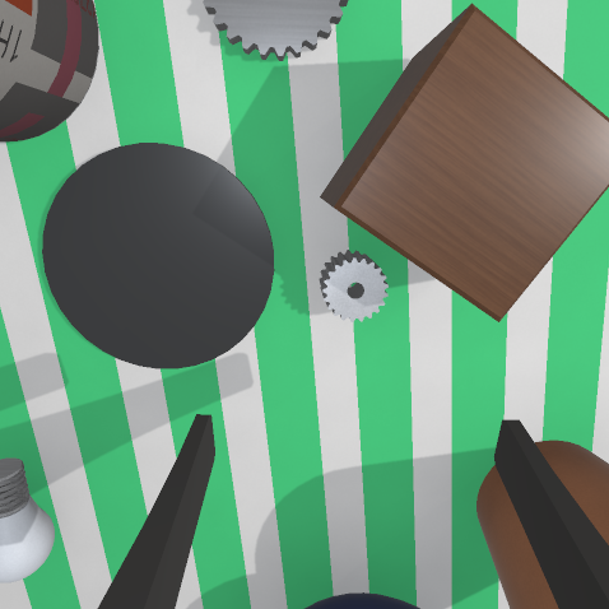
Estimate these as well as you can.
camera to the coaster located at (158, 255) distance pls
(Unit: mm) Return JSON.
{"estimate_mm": 180}

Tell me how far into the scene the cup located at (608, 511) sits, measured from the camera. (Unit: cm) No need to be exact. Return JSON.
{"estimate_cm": 16}

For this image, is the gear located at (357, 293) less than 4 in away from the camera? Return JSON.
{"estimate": false}

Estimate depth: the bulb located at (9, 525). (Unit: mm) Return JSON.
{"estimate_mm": 188}

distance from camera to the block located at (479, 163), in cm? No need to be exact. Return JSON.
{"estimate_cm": 12}

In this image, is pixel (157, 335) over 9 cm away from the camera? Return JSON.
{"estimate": true}

